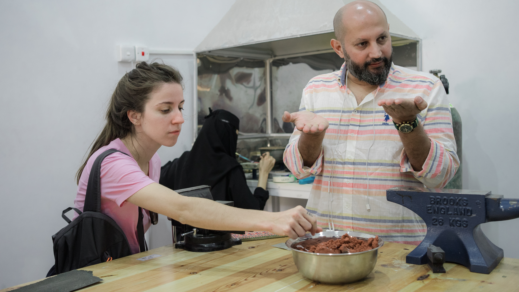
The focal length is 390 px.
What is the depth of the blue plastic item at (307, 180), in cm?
284.4
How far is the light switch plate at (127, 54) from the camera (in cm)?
304.5
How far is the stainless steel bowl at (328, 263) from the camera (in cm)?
104.0
